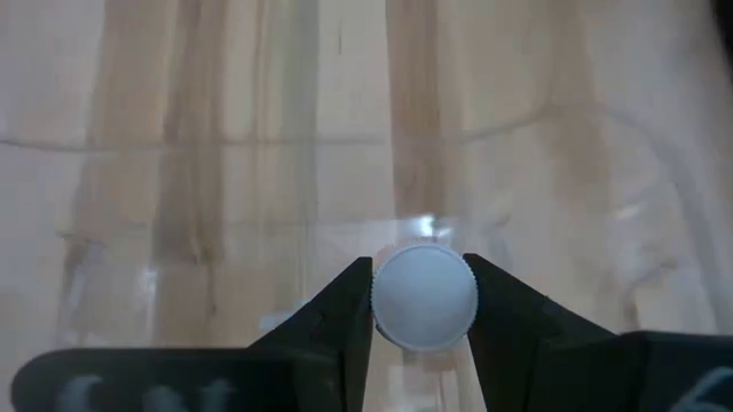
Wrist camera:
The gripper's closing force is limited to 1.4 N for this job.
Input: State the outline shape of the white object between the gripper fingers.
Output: Its outline is round, like a circle.
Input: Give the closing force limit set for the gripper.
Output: The closing force limit is 1.4 N.
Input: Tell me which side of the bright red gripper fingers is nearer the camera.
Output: The gripper fingers are black, not bright red, and I can't tell which side is nearer.
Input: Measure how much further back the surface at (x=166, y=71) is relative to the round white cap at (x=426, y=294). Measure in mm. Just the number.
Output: 125
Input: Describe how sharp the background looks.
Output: Blurry and out of focus.
